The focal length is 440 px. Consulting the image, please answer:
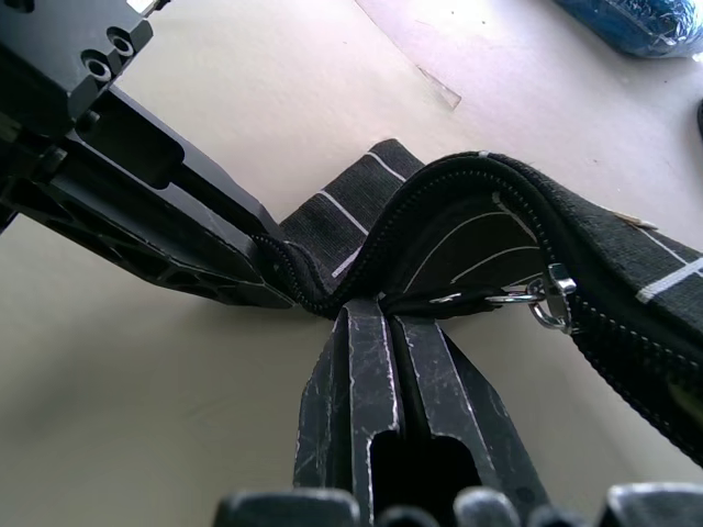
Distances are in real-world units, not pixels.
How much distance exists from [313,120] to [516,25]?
8.63 inches

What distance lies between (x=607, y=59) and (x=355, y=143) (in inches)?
10.39

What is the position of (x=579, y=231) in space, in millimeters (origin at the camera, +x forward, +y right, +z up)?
(69, 37, 5)

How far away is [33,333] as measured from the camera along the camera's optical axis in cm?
12.3

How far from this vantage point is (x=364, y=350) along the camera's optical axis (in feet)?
0.222

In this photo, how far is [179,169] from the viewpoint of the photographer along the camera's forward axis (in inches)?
4.70

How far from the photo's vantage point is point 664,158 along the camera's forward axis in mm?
280

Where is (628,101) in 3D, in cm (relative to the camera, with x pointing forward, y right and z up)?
(31.0, 20.5, 11.8)

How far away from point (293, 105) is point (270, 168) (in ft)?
0.149

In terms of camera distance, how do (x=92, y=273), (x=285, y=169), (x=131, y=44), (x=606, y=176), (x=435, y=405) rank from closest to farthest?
(x=435, y=405)
(x=131, y=44)
(x=92, y=273)
(x=285, y=169)
(x=606, y=176)

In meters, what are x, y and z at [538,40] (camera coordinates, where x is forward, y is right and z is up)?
(0.323, 0.145, 0.169)

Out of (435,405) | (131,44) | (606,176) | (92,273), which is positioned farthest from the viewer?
(606,176)

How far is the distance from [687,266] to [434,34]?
0.265 meters

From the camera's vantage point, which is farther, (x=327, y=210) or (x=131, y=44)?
(x=327, y=210)

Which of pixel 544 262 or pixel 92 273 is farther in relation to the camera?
pixel 92 273

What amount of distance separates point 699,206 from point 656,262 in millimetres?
259

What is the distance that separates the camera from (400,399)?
6.2 cm

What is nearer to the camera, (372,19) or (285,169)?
(285,169)

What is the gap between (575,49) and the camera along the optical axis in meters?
0.331

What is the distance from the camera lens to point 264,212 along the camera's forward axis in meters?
0.141

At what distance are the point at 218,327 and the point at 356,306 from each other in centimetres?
6.7

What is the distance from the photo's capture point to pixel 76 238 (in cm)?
11.1

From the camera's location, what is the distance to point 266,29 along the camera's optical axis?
238 mm
